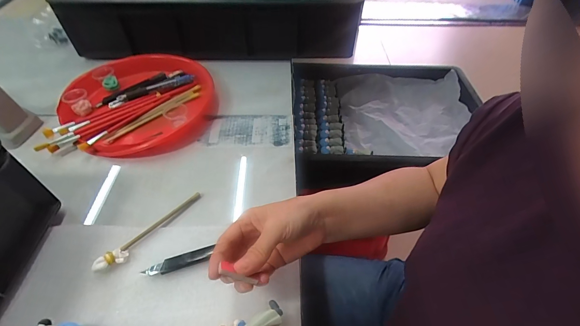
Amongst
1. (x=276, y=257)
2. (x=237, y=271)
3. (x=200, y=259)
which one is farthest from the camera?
(x=200, y=259)

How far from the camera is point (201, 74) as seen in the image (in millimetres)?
547

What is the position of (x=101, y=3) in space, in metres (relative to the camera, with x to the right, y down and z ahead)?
(-0.353, -0.298, 0.550)

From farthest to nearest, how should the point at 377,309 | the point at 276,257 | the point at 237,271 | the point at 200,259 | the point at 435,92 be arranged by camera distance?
the point at 435,92 > the point at 377,309 > the point at 200,259 > the point at 276,257 > the point at 237,271

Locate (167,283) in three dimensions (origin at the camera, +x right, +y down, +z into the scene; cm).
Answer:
(-13.4, 13.2, 32.2)

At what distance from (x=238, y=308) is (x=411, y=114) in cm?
75.3

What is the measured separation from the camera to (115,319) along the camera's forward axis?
0.299 metres

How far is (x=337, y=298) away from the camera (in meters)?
0.507

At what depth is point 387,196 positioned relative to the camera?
34.1cm

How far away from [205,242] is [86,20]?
525 mm

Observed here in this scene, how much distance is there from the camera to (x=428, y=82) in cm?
94.8

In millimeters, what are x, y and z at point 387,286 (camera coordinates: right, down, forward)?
(163, 207, 494)

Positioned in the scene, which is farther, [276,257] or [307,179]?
[307,179]

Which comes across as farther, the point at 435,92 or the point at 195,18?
the point at 435,92

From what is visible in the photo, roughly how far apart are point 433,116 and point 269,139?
22.90 inches

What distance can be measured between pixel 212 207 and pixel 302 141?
392mm

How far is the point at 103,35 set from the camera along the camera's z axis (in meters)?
0.596

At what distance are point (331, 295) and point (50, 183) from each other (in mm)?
463

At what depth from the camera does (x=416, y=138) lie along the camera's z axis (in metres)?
0.781

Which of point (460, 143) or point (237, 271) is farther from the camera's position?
point (460, 143)

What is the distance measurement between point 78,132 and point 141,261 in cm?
25.7

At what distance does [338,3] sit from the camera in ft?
1.917

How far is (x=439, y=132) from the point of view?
2.620 ft
